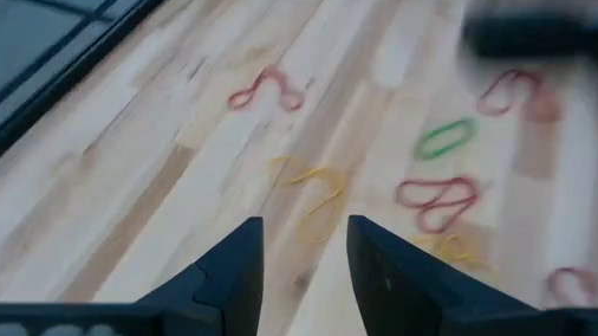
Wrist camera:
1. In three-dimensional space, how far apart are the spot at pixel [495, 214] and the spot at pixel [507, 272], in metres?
0.057
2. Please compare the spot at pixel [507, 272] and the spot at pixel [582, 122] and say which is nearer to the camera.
spot at pixel [507, 272]
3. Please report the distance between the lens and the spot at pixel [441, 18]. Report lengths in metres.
0.549
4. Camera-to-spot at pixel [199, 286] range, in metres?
0.065
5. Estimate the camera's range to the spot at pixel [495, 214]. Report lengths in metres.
0.376
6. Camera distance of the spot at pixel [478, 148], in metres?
0.420
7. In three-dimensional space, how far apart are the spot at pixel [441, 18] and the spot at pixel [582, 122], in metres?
0.226
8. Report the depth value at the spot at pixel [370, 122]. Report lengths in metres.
0.447
